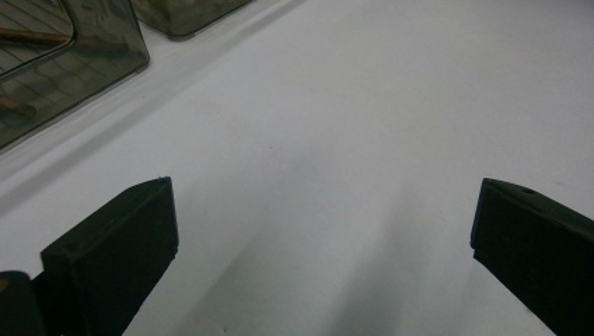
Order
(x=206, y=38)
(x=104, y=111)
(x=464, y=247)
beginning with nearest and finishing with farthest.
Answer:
(x=464, y=247)
(x=104, y=111)
(x=206, y=38)

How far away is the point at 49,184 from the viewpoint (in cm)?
13.6

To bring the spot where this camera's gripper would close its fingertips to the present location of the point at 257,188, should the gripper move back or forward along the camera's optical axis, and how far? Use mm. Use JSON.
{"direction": "forward", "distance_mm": 31}

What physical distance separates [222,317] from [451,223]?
0.109 m

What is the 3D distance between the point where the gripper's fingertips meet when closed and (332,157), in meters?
0.048

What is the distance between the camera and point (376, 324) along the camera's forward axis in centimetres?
11.4

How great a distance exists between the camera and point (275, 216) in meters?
0.137

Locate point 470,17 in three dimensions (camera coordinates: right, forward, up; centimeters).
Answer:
(15.0, 26.2, 13.1)

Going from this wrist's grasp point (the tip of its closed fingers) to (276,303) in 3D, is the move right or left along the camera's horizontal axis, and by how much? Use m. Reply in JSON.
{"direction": "left", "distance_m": 0.017}

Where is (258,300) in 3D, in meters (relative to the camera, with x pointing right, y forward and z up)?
(-0.015, 0.116, -0.050)

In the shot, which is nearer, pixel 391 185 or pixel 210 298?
pixel 210 298

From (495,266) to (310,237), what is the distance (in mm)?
71

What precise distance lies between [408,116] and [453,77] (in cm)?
5.8

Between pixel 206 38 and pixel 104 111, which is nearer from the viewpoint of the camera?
pixel 104 111

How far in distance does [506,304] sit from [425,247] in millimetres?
37

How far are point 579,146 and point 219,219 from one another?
20.9 centimetres

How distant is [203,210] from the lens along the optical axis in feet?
0.444

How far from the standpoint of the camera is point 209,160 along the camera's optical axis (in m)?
0.151

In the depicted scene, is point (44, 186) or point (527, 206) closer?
point (527, 206)

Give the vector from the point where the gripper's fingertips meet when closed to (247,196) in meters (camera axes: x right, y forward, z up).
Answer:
(-0.033, 0.028, -0.006)

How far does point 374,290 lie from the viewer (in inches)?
4.77

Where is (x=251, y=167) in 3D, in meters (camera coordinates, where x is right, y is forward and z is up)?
(-0.023, 0.151, 0.001)

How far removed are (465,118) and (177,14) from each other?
19.1 centimetres

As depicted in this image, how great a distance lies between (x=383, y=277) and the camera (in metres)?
0.124

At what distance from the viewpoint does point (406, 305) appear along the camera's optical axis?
4.68 inches

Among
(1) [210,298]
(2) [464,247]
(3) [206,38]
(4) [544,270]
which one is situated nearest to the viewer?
(4) [544,270]

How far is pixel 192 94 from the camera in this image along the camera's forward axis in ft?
0.582
